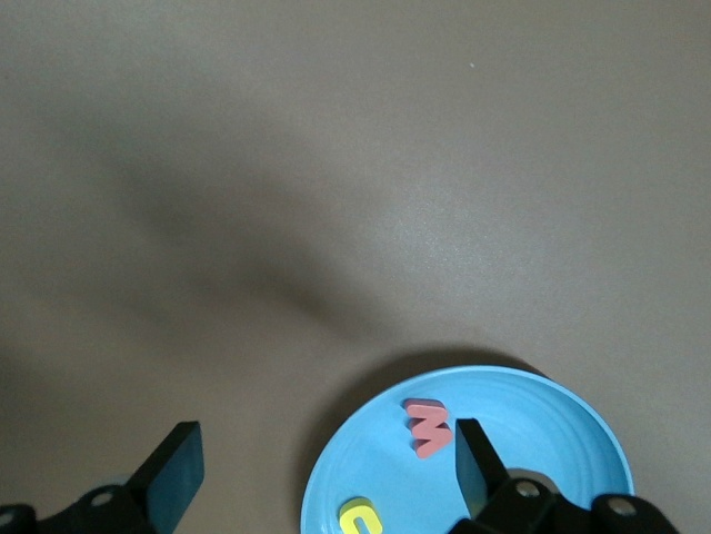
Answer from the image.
Operator: How far from the camera would you say the spot at (441,76) is? Answer in a sentence.
Robot: The depth at the spot at (441,76) is 9.2 in.
Operator: Calculate the distance from the spot at (226,70) to the spot at (134,313). Answer in a sentence.
Robot: The spot at (226,70) and the spot at (134,313) sit about 5.7 in from each other.
Operator: Under 30 in from the camera, the spot at (372,448)? Return a boolean.
Robot: true
Operator: What depth would a depth sensor at the camera report for the spot at (134,313)? Answer in a sentence.
Robot: The spot at (134,313) is at a depth of 9.7 in.
Operator: The spot at (451,384) — depth? Answer in a sentence.
Robot: The spot at (451,384) sits 9.8 in from the camera.
Operator: Depth of the spot at (470,402) from the viewer? Answer in a sentence.
Robot: From the lens, the spot at (470,402) is about 10.1 in away.
Operator: What depth would a depth sensor at the camera report for the spot at (232,350)? Answer in a sentence.
Robot: From the viewpoint of this photo, the spot at (232,350) is 9.9 in away.
